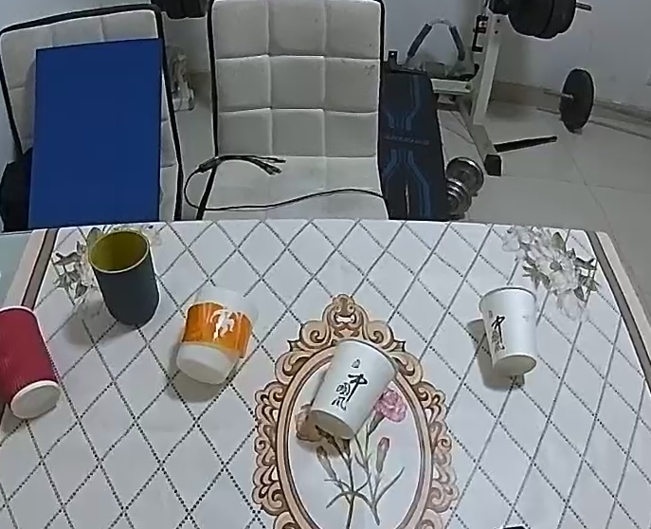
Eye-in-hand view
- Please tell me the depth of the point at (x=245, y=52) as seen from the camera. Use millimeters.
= 1297
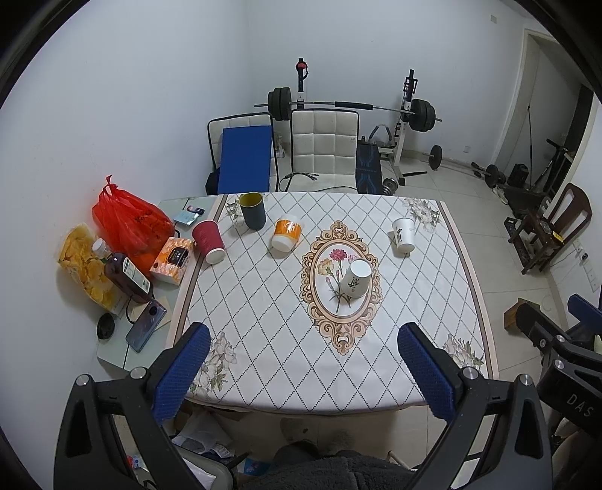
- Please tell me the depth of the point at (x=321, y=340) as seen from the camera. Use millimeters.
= 511
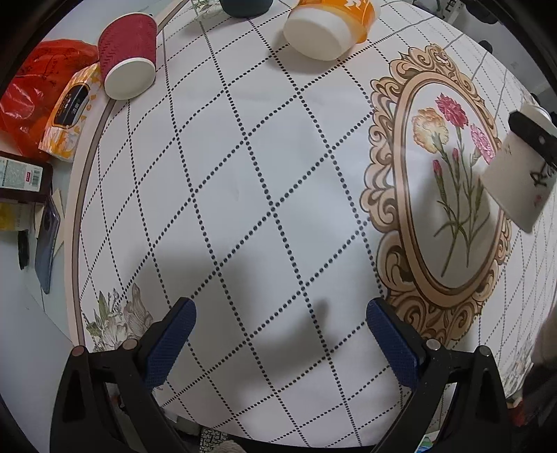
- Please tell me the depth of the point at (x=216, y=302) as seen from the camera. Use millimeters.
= 162
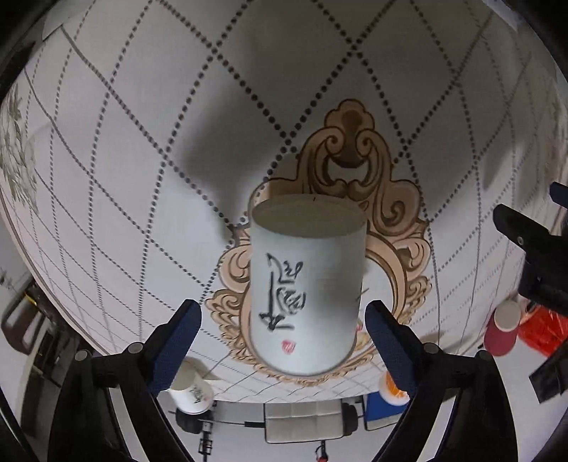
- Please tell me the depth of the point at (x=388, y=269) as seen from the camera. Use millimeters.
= 189
